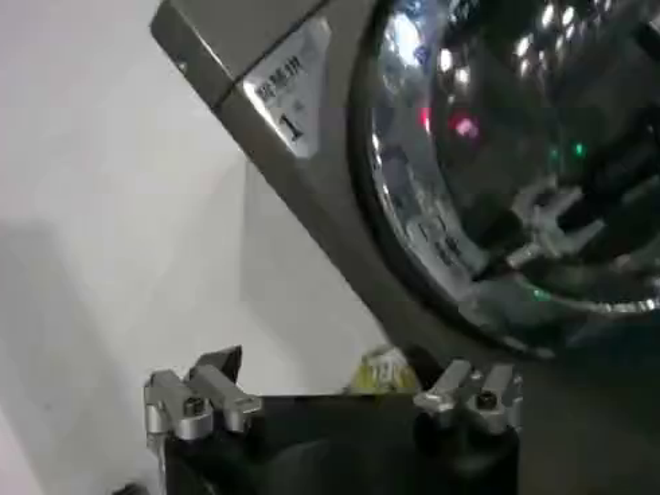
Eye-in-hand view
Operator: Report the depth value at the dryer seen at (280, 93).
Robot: Somewhere near 52.8 cm.
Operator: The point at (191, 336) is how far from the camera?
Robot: 124.9 cm or so.
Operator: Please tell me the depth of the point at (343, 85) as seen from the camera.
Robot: I'd estimate 53.6 cm.
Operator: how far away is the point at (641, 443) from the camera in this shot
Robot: I'd say 61.2 cm.
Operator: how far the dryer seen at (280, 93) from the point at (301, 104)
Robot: approx 2.8 cm
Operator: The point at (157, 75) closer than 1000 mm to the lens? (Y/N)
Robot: N.
